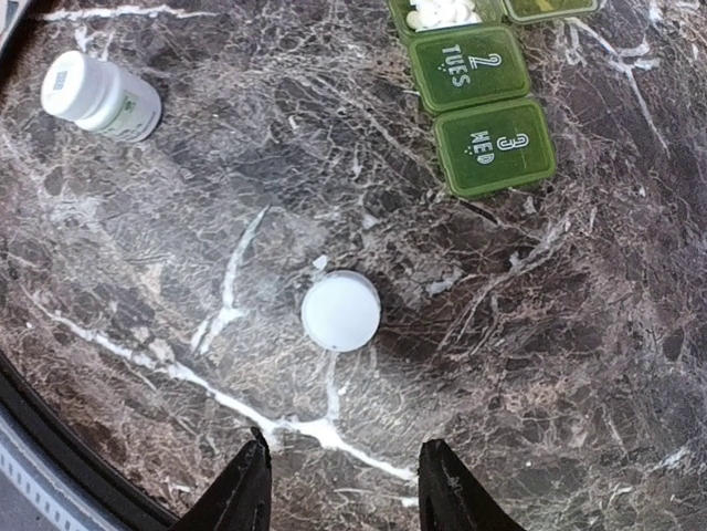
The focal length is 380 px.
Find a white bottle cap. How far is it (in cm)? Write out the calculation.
Pixel: (343, 304)
Endpoints: (341, 271), (341, 351)
Apparent size = 351 - 271 = 80 px
Real size ≈ 3.0 cm
Distance = focal length * real size / apparent size = 380 * 3.0 / 80 = 14.2 cm
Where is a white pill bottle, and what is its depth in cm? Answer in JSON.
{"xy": [92, 93], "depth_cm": 10.6}
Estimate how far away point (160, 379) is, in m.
0.164
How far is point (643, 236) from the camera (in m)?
0.133
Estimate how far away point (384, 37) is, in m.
0.136
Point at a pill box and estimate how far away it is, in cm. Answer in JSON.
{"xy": [494, 146], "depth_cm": 11.2}
